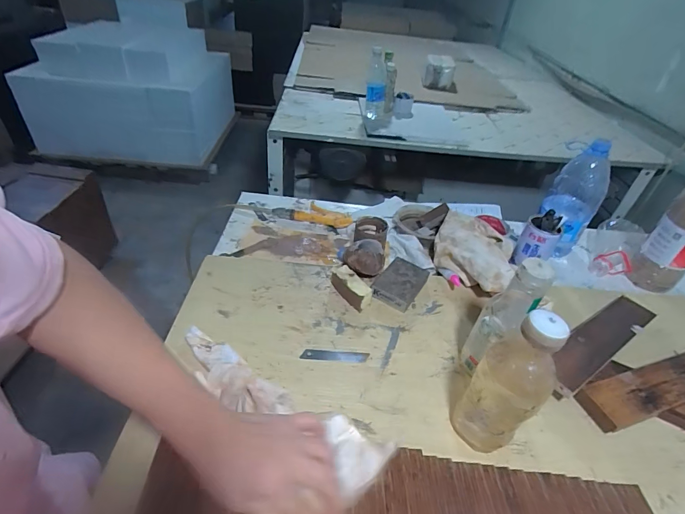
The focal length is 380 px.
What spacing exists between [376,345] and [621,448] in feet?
1.137

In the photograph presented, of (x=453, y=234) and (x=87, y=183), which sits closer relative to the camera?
(x=453, y=234)

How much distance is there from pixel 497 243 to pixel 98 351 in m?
0.684

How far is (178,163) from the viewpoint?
8.257 feet

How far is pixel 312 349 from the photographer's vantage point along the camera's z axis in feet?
1.859

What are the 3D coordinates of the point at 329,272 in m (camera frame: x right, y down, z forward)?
(-0.023, 0.028, 0.701)

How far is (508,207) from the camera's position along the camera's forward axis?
1676mm

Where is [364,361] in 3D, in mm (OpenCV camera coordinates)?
(32, 156, 559)

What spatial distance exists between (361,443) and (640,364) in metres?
0.470

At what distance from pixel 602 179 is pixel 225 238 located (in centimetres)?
75.5

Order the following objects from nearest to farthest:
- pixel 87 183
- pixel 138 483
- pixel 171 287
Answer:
pixel 138 483 < pixel 87 183 < pixel 171 287

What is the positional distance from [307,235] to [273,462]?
530 millimetres

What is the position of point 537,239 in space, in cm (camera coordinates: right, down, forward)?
(36.4, -3.2, 70.1)

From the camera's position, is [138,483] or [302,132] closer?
[138,483]

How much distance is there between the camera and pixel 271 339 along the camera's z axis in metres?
0.572

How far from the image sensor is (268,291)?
647mm

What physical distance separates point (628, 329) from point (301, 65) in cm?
192.1

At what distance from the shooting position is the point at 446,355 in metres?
0.583

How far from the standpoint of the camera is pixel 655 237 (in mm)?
729

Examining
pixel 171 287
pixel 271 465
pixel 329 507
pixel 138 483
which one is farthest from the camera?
pixel 171 287

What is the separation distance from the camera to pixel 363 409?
0.501 meters

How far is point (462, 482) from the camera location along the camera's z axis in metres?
0.387

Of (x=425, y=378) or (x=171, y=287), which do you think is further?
(x=171, y=287)
